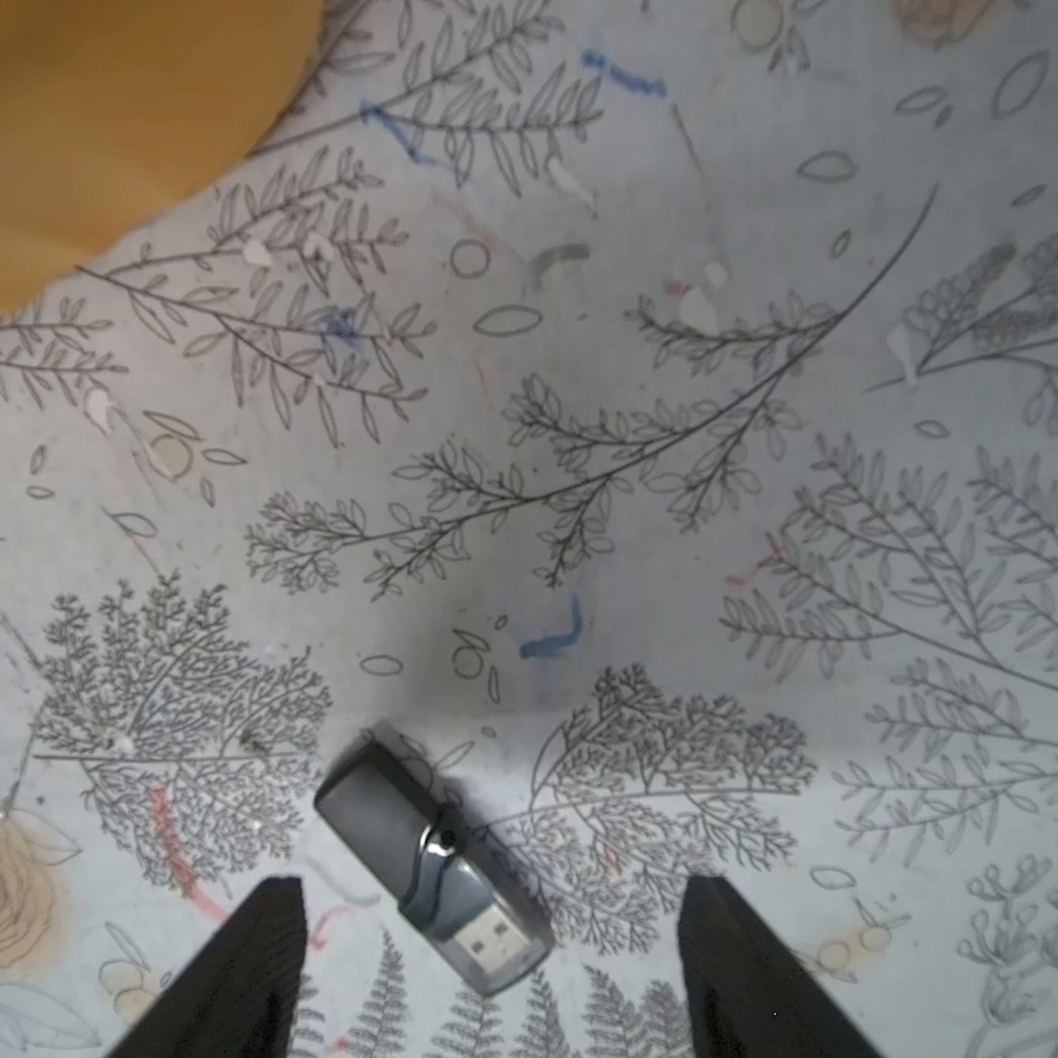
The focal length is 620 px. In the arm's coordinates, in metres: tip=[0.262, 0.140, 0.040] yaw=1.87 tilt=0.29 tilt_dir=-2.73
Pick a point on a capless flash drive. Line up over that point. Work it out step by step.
Capless flash drive: at (434, 862)
Where the gripper would land: (501, 797)
Offset right in the image ≈ -0.013 m
Offset up in the image ≈ -0.009 m
Image right, in the arm's axes = (cos(yaw), sin(yaw)) = (cos(1.87), sin(1.87)) = (-0.295, 0.956)
Image up, in the arm's axes = (-sin(yaw), cos(yaw)) = (-0.956, -0.295)
Move = offset right × image right + offset up × image up = -0.013 × (-0.295, 0.956) + (-0.009) × (-0.956, -0.295) = (0.012, -0.010) m
Goal = tip + move = (0.262, 0.140) + (0.012, -0.010) = (0.274, 0.130) m
Distance to move = √(0.012² + (-0.010)²) = 0.016 m
Lined up already (within 0.02 m)? 0.016 < 0.02, so yes
